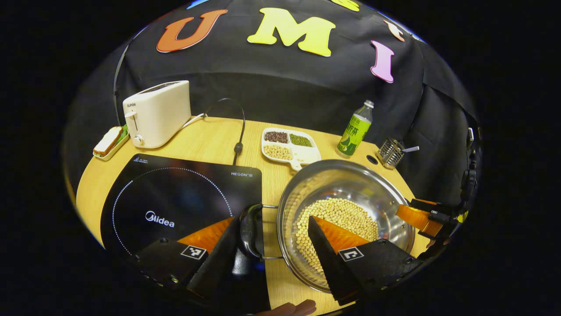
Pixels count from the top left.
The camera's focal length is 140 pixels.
Distance of the induction cooktop at x=175, y=198 from the lens? Don't use digits.
Answer: fifteen centimetres
Distance of the steel pot at x=347, y=194 from the lens? Don't use digits.
Answer: twenty-four centimetres
Distance of the spot at x=206, y=253 from the lens? Don't use digits.
Answer: six centimetres
Distance of the spot at x=374, y=75 from the lens? Don't use digits.
Answer: forty-two centimetres
Distance of the spot at x=327, y=72 from the lens? Don't use digits.
Answer: forty-three centimetres
Distance of the spot at x=294, y=126 from the lens? Don't use digits.
Answer: sixty-one centimetres
